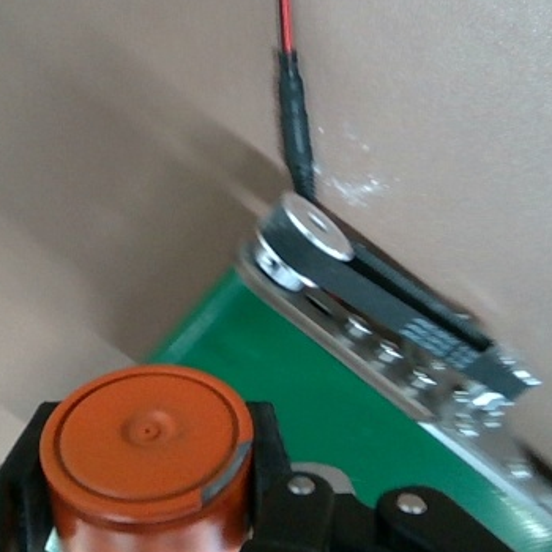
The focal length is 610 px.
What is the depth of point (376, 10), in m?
0.221
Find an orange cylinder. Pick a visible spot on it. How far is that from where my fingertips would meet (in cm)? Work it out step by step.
Where the fingertips would meet: pixel (157, 435), depth ≈ 16.4 cm
Orange cylinder: pixel (147, 448), depth ≈ 12.6 cm
Forward = object depth - fingertip depth = 12.6 - 16.4 = -3.8 cm
Right of the fingertips ≈ 0.0 cm
Down from the fingertips ≈ -1.2 cm
Distance = sqrt(forward^2 + right^2 + down^2) = sqrt((-3.8)^2 + 0.0^2 + (-1.2)^2) = 4.0 cm
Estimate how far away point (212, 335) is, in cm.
20.2
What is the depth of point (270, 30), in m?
0.229
